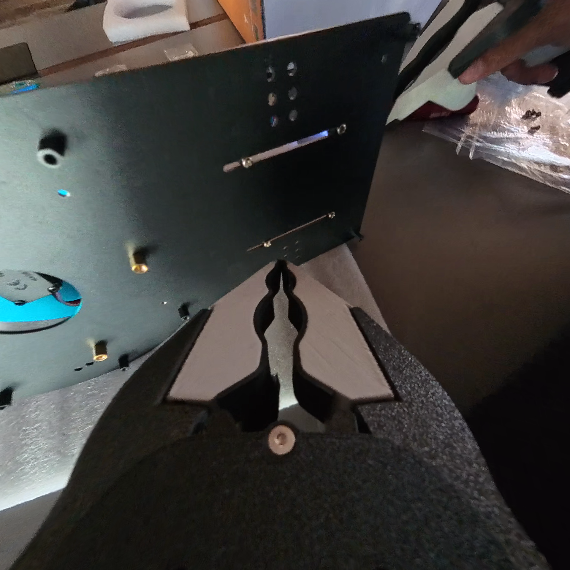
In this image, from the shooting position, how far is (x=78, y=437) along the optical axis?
153mm

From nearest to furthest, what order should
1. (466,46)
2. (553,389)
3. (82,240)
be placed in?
(82,240) → (553,389) → (466,46)

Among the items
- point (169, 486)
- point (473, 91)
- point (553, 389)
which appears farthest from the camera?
point (473, 91)

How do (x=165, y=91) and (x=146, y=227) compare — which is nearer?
(x=165, y=91)

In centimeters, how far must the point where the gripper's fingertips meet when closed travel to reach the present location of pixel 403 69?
24.8

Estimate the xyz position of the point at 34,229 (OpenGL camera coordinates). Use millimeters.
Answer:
(-93, 20, -89)

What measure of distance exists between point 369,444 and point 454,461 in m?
0.019

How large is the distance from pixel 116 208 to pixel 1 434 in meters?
0.180

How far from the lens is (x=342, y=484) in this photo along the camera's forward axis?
45 mm

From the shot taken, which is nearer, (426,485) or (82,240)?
(426,485)

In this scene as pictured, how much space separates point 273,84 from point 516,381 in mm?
227

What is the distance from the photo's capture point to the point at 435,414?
0.197 ft

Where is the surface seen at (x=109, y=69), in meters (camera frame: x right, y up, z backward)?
(-0.237, 0.290, -0.322)

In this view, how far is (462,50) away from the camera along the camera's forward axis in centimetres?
19.1

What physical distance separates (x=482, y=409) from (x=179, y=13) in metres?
0.592

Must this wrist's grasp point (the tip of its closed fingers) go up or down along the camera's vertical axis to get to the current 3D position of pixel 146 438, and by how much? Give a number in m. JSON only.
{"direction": "down", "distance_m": 0.050}

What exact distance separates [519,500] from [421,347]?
0.094m

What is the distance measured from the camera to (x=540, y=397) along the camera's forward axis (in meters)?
0.158

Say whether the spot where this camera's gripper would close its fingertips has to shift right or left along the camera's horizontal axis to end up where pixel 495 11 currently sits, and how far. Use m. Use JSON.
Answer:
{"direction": "right", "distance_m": 0.155}

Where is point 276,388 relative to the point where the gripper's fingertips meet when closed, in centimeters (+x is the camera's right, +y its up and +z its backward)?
(-0.6, -8.4, -0.8)

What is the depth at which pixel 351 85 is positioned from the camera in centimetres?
11.2

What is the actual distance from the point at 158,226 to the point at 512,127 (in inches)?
14.31

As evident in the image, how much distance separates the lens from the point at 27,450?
0.151 meters

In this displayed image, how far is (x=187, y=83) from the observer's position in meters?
0.082

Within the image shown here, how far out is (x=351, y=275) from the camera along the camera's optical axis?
0.193m

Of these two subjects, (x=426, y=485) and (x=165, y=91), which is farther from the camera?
(x=165, y=91)

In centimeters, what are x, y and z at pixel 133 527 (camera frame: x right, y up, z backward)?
(-2.5, -4.1, -4.0)
